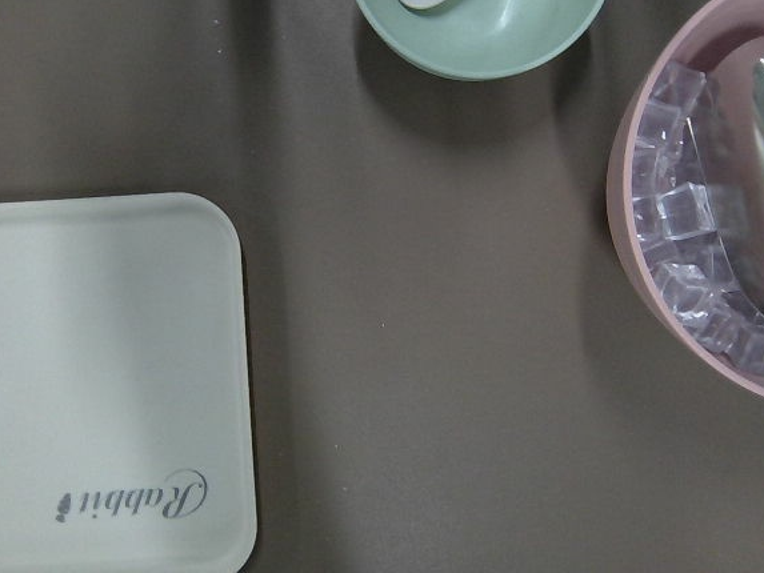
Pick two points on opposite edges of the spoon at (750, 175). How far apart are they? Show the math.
Physical size ≈ 12.5 cm
Edge pixels: (750, 41), (750, 301)
Size in pixels = 301 - 41 = 260 px
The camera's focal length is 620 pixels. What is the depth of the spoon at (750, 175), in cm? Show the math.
Depth = focal length * physical size / size in pixels = 620 * 12.5 / 260 = 29.8 cm
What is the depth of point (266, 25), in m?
0.356
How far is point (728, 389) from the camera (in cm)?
35.8
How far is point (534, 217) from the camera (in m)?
0.357
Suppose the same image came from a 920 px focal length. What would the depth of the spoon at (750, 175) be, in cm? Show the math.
Depth = focal length * physical size / size in pixels = 920 * 12.5 / 260 = 44.2 cm
